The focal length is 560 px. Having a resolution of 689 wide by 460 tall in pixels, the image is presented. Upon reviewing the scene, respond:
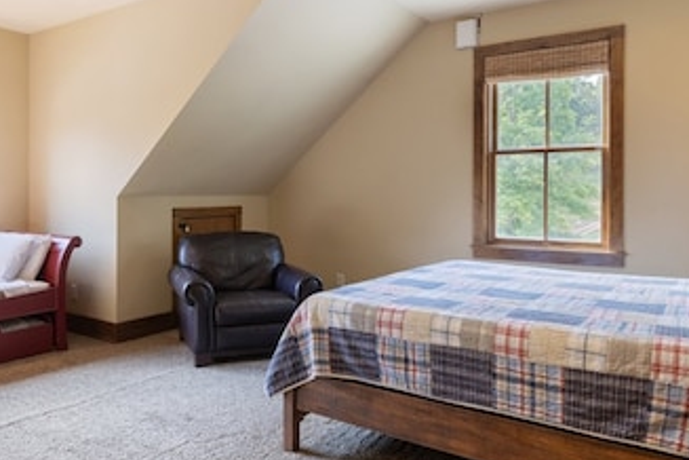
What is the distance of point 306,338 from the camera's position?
101 inches

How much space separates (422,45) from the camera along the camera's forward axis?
481 cm

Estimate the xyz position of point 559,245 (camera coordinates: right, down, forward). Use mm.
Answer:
(1608, 102, 4419)

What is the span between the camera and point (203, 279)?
4158 millimetres

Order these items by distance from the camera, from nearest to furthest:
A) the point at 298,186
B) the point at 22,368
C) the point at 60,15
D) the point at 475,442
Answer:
the point at 475,442 → the point at 22,368 → the point at 60,15 → the point at 298,186

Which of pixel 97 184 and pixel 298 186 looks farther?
pixel 298 186

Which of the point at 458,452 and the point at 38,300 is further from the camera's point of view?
the point at 38,300

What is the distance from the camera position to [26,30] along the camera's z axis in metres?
4.74

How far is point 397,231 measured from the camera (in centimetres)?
504

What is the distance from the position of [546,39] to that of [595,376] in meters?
3.07

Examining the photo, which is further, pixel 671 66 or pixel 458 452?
pixel 671 66

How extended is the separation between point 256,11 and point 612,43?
254cm

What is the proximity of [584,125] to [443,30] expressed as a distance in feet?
4.50

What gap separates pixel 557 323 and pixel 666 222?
235cm

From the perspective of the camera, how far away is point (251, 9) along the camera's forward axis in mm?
3472

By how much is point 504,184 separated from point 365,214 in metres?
1.25

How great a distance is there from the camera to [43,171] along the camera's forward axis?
4.83 metres

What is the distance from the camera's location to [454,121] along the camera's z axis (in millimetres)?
4712

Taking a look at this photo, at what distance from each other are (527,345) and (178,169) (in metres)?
3.23

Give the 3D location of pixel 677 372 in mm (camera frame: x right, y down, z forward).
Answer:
(1034, 439, 1887)

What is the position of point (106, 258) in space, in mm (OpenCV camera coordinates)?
(-1955, 223, 4390)

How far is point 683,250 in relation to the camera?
3999mm

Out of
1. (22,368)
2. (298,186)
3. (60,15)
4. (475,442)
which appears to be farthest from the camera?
(298,186)
